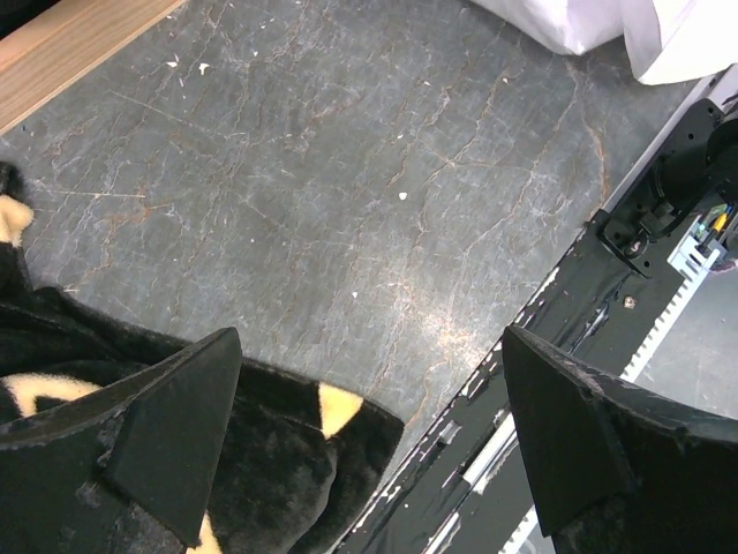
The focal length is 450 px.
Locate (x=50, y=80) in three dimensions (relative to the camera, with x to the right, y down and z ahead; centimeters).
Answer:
(-25.2, -15.2, 34.4)

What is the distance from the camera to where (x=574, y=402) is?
93mm

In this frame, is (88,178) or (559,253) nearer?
(88,178)

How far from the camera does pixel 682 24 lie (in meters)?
0.362

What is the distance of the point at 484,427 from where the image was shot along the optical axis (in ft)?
1.285

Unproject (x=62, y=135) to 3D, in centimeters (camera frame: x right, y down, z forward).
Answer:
(-25.0, -11.2, 35.5)

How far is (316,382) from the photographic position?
1.204 ft

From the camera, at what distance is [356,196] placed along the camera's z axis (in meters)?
0.393

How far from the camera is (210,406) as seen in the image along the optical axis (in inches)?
4.70

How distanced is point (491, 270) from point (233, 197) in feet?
0.768

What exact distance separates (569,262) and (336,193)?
0.743ft

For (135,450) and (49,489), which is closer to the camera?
(49,489)

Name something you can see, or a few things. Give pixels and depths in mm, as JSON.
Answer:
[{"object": "black cloth", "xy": [265, 462], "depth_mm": 301}, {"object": "table", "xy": [346, 208], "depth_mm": 390}]

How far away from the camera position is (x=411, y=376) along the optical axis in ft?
1.264

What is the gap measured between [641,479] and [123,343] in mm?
359

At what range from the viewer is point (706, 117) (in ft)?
1.494

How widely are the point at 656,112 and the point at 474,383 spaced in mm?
338

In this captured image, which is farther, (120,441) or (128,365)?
(128,365)
